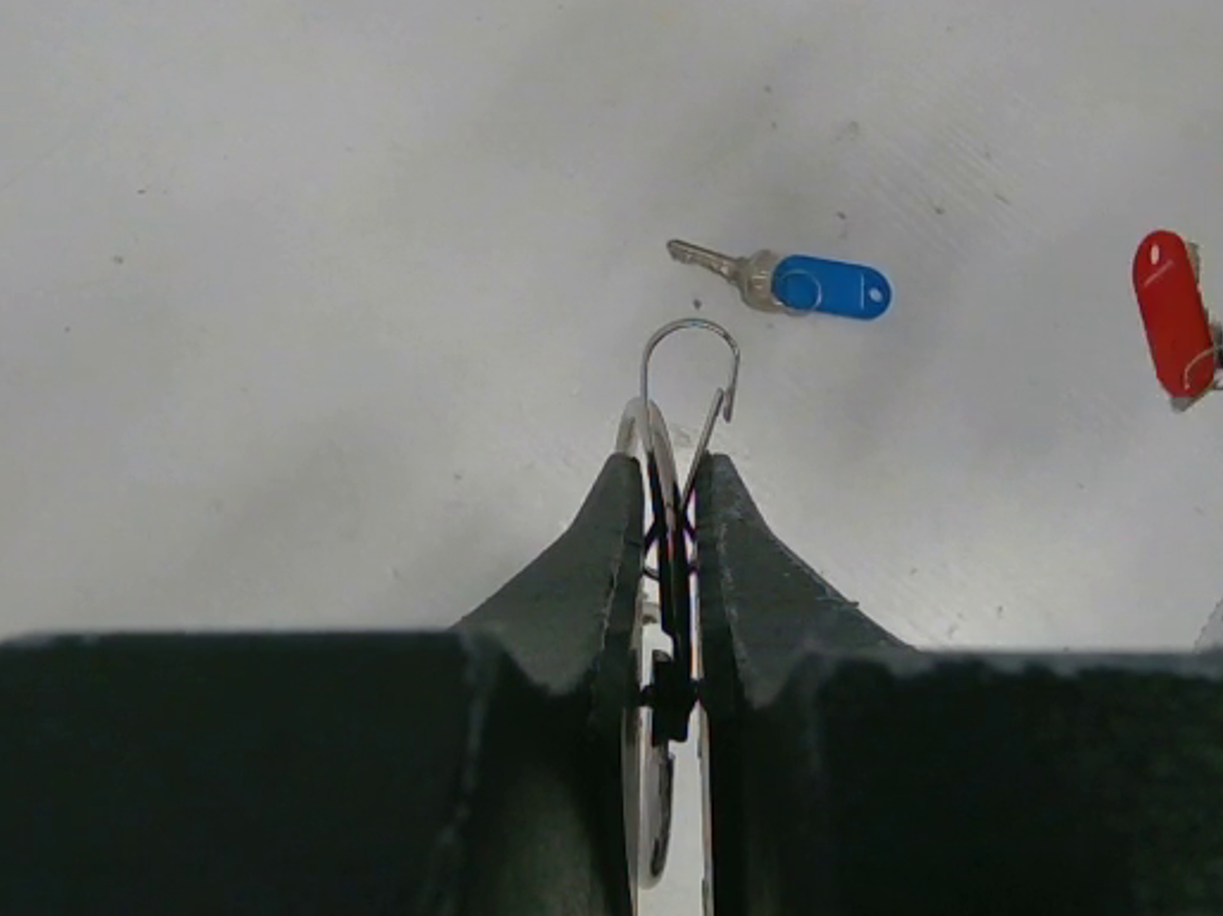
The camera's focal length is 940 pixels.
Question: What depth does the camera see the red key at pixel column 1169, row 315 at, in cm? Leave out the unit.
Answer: 24.3

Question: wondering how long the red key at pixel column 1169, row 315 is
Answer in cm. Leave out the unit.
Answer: 4.6

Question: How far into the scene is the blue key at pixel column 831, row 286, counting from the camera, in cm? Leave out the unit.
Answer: 36.6

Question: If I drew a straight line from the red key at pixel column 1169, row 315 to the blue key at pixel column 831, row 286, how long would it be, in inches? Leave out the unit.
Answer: 5.6

